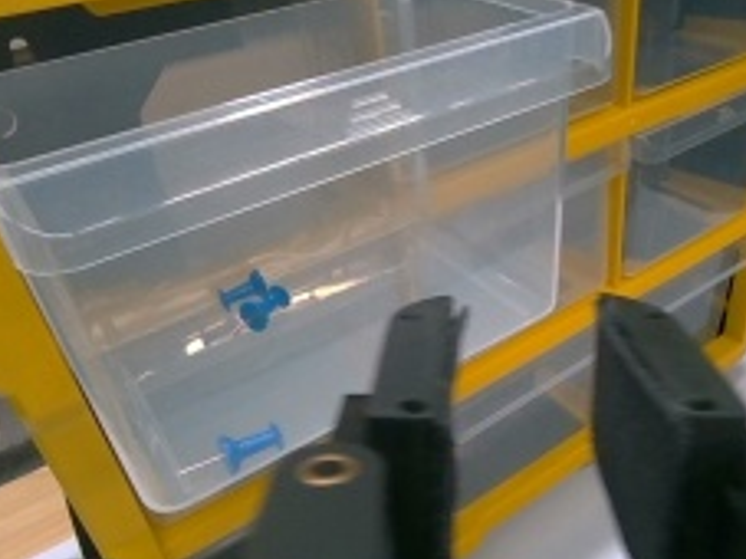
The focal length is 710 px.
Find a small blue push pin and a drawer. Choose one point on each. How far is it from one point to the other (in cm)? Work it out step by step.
Small blue push pin: pixel (238, 448), depth ≈ 15.1 cm
Drawer: pixel (307, 179), depth ≈ 11.4 cm
Gap across the image ≈ 5.5 cm
Depth gap = 15.1 - 11.4 = 3.7 cm
Straight-line distance = sqrt(gap across the image^2 + depth gap^2) = sqrt(5.5^2 + 3.7^2) = 6.6 cm
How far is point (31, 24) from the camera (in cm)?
16.6
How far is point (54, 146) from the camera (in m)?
0.16
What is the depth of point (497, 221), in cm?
17.0
